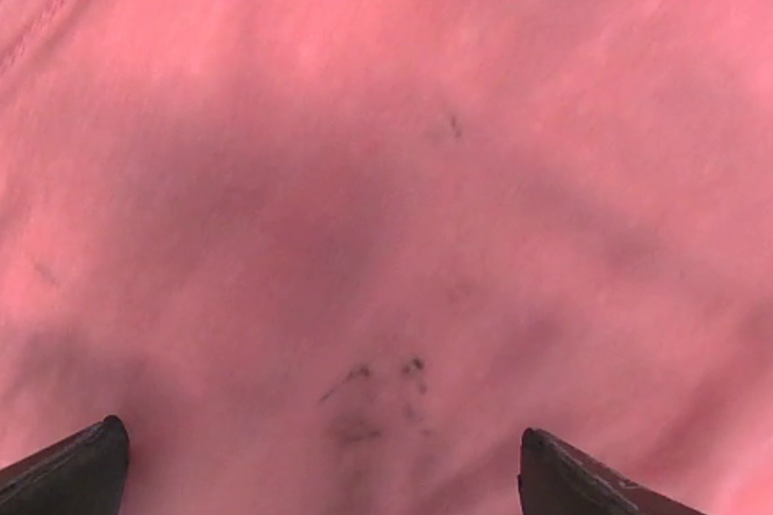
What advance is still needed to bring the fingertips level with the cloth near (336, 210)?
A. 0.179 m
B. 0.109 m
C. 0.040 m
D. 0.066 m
C.
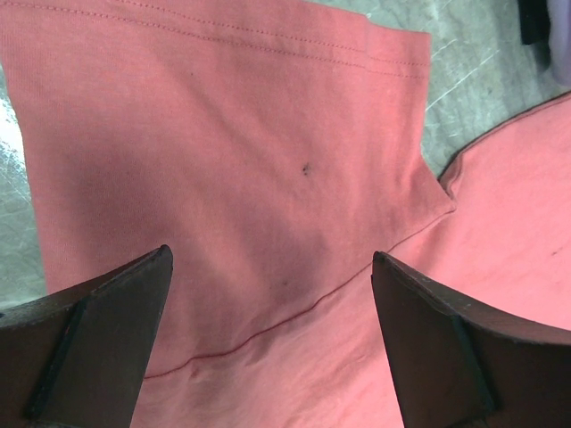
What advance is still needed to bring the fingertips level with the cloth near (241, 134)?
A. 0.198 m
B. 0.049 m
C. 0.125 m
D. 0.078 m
B.
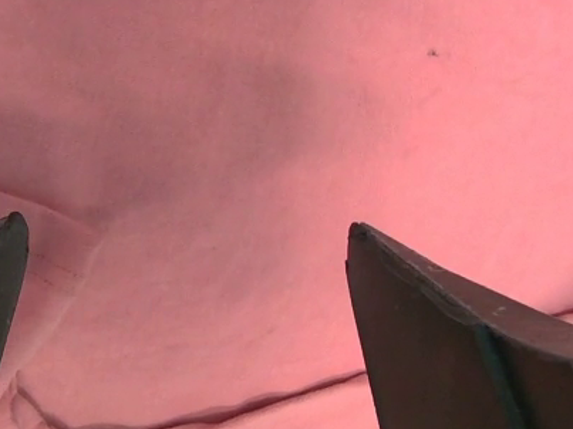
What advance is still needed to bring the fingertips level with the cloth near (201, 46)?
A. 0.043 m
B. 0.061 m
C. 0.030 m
B.
